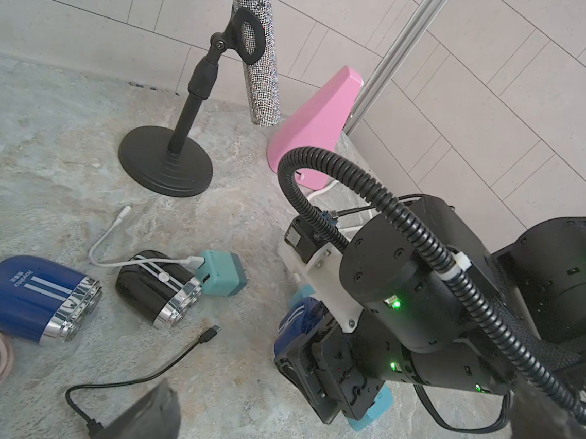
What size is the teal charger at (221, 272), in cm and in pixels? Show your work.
True size ≈ 5.3 cm
Edges: (195, 270), (245, 275)
Apparent size = √((245 - 195)² + (275 - 270)²) = 50 px
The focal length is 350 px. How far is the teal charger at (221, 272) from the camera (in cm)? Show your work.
Depth = focal length · true size / apparent size = 350 · 5.3 / 50 = 37.1 cm
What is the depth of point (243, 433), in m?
0.311
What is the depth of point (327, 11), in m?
0.705
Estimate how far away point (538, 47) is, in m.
0.732
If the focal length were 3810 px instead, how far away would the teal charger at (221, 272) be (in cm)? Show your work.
Depth = focal length · true size / apparent size = 3810 · 5.3 / 50 = 403.9 cm
